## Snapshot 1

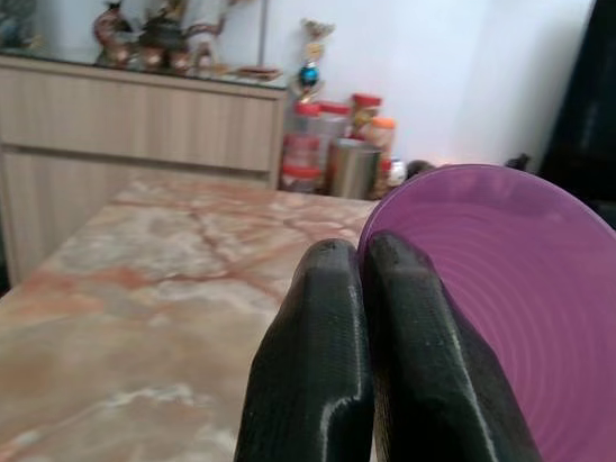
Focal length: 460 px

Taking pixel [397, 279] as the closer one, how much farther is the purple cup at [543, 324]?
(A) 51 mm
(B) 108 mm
(A) 51 mm
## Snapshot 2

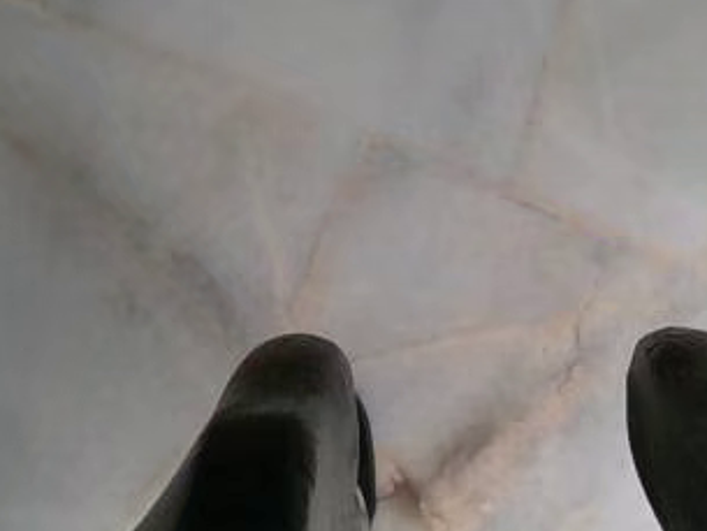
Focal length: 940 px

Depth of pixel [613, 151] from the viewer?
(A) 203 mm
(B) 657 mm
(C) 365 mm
(B) 657 mm
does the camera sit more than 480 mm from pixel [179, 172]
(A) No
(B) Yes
(B) Yes
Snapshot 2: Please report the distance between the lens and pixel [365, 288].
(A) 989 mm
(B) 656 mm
(B) 656 mm
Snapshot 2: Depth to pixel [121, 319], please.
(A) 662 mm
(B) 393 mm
(A) 662 mm
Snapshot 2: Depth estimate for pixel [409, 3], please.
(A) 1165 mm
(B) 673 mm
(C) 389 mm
(B) 673 mm
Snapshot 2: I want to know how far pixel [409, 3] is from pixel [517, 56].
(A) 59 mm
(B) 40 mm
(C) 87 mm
(C) 87 mm
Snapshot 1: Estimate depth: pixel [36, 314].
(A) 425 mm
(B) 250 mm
(A) 425 mm
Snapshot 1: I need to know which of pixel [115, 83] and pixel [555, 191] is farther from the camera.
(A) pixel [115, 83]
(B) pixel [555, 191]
(A) pixel [115, 83]
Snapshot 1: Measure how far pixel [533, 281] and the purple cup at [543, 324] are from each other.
12 mm.
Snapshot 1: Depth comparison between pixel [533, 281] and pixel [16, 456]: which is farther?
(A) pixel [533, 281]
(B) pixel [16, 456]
(B) pixel [16, 456]
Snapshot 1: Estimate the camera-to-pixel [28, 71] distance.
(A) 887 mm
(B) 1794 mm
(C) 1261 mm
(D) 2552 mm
(A) 887 mm
